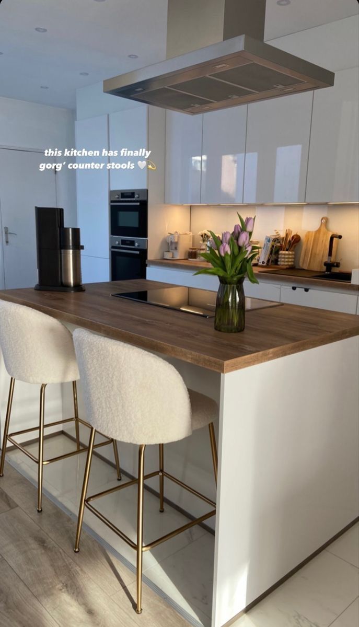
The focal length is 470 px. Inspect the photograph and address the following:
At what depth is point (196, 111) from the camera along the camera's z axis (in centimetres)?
266

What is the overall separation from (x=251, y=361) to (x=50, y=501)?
1.40m

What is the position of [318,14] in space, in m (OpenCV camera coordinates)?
(0.96, -2.06, 3.25)

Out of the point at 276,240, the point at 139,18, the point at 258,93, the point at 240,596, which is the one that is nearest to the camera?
the point at 240,596

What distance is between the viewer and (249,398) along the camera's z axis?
1.48 m

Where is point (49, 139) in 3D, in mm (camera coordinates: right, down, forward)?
(-1772, -2366, 6406)

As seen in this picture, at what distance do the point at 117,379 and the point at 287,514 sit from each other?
32.7 inches

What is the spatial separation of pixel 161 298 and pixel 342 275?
70.2 inches

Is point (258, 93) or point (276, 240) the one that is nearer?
point (258, 93)

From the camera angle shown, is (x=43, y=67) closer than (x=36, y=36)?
No

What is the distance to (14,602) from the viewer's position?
5.42 ft

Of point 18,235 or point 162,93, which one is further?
point 18,235

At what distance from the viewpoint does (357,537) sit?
6.65ft

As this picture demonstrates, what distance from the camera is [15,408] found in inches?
109

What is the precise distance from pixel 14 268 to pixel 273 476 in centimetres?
557

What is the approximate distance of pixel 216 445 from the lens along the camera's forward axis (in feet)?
6.23

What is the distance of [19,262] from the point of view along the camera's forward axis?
6.47 meters

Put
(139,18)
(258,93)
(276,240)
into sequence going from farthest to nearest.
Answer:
(276,240) → (139,18) → (258,93)

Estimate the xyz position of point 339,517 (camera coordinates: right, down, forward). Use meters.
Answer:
(0.68, 0.87, 2.01)

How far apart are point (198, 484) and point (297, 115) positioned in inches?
110

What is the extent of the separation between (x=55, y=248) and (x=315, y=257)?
7.38 ft

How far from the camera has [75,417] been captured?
2564mm

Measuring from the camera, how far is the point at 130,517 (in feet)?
6.98
